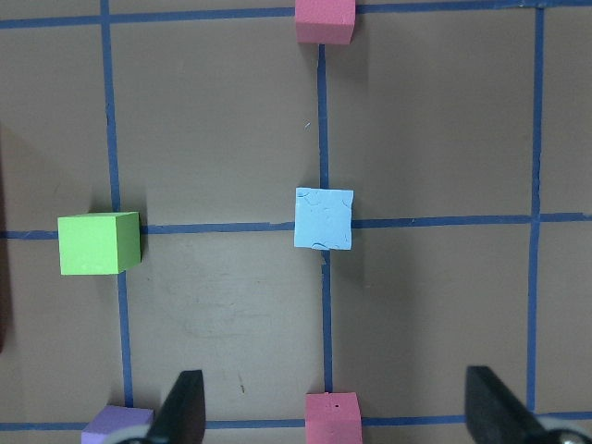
<question>Where along the depth axis is the point at column 342, row 145, counting from the camera?</question>
<answer>482 mm</answer>
<question>For my depth test, please say which of the point at column 348, row 244 and the point at column 208, row 426 is the farther object.</question>
<answer>the point at column 208, row 426</answer>
<question>The point at column 241, row 339 to the point at column 348, row 244, how far?</question>
<answer>178 mm</answer>
<question>Camera distance of the point at column 532, row 222?</question>
<answer>486 mm</answer>
<question>What's the depth of the point at column 292, row 286 in this frame?</question>
<answer>497 mm</answer>
<question>I'd like the distance from the camera to the point at column 241, row 339.</question>
<answer>503 mm</answer>
